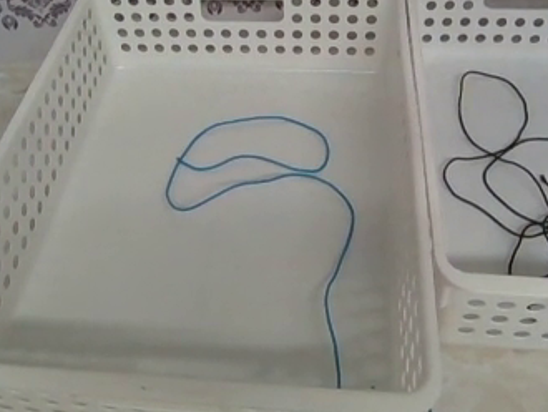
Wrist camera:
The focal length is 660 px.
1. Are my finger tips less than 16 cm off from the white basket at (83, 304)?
No.
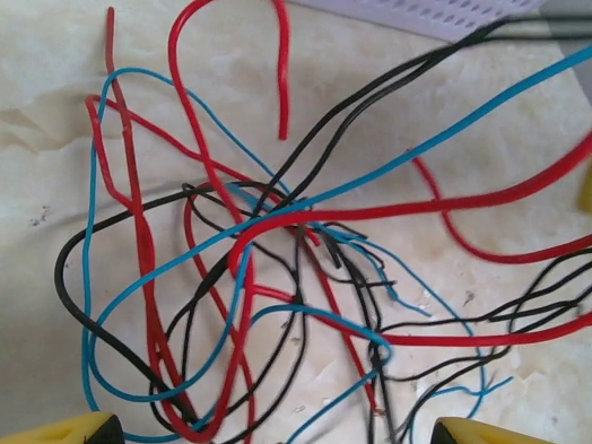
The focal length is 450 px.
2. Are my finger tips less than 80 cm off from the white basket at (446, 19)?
Yes.
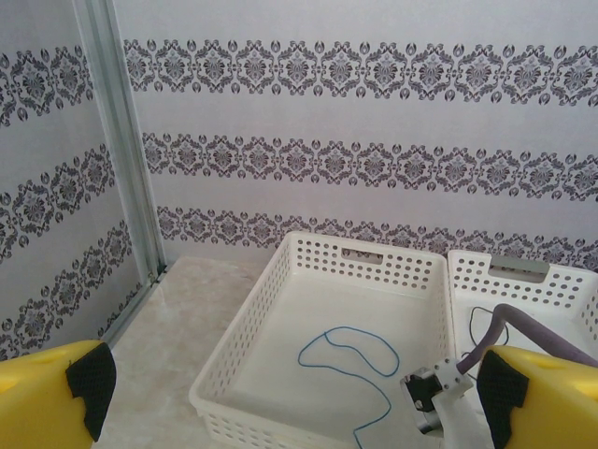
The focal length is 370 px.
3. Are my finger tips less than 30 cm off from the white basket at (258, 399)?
No.
